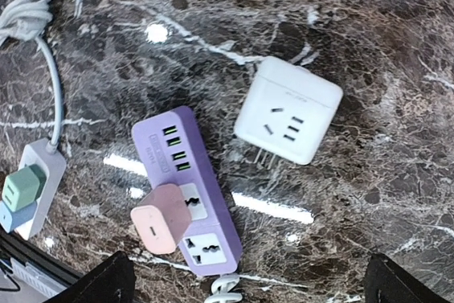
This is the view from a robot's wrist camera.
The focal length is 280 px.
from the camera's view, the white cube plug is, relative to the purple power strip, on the right.
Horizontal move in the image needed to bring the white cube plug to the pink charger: left.
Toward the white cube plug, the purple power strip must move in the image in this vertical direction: up.
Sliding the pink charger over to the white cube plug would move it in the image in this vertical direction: up.
